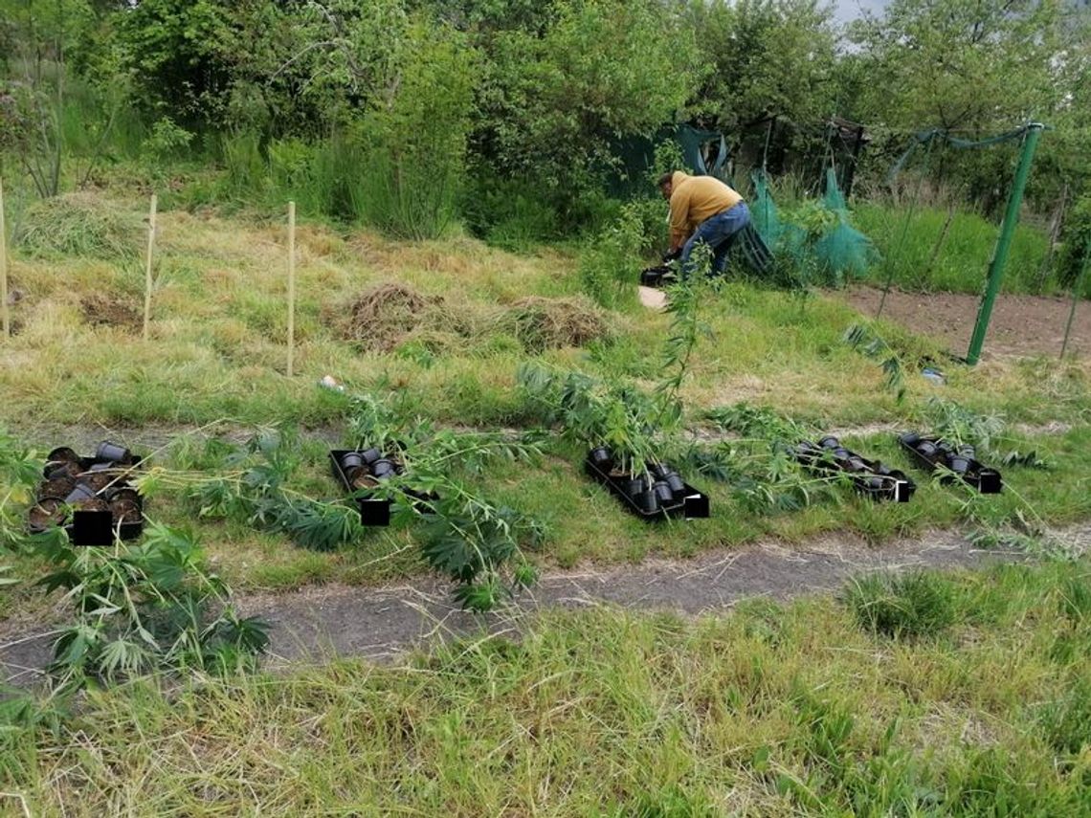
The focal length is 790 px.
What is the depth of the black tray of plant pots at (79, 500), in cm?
238.1
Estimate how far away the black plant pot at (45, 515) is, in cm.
278.1
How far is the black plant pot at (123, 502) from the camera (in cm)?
283.2
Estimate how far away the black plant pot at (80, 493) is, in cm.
277.9
